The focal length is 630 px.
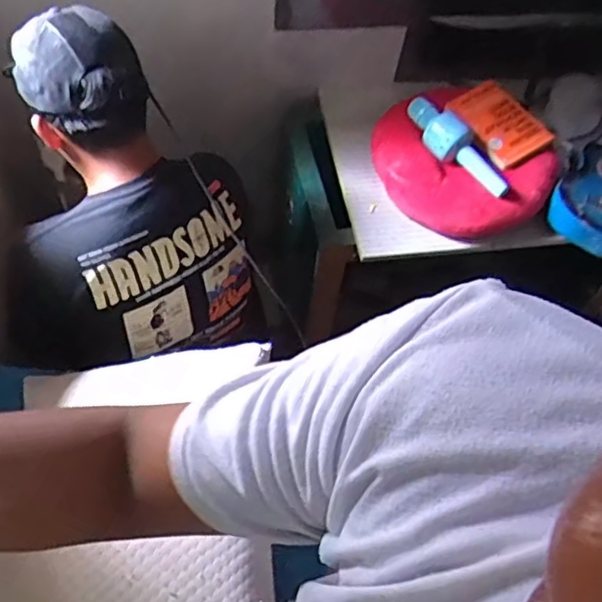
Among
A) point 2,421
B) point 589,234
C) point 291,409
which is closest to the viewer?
point 291,409

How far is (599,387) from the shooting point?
237 millimetres

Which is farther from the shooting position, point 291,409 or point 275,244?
point 275,244

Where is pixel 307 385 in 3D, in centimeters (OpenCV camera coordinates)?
(0.3, 4.3, 32.1)

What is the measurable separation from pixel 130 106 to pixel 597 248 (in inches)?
34.98

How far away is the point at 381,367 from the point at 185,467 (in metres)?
0.147

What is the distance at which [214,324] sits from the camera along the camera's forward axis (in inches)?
46.15

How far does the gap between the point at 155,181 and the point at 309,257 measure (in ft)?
1.446

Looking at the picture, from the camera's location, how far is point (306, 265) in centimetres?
137.8

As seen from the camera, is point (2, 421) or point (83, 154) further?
point (83, 154)

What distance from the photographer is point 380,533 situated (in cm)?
25.9

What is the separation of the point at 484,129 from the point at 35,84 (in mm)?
805

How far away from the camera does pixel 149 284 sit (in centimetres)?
104.6

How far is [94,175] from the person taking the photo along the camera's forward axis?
1.028 metres

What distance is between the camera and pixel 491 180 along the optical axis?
1.202 metres

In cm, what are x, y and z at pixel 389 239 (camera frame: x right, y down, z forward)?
(17.1, -11.9, 123.0)

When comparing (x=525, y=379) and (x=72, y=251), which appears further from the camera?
(x=72, y=251)

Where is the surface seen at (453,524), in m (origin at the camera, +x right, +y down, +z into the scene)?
(0.057, 0.084, 0.238)

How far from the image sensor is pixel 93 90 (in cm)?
91.0

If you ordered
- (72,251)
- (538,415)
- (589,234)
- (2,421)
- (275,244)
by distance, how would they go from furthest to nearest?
(275,244), (589,234), (72,251), (2,421), (538,415)

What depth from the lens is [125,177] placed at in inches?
40.66

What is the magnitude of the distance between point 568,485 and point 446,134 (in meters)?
1.061

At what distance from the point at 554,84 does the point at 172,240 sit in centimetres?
95.5
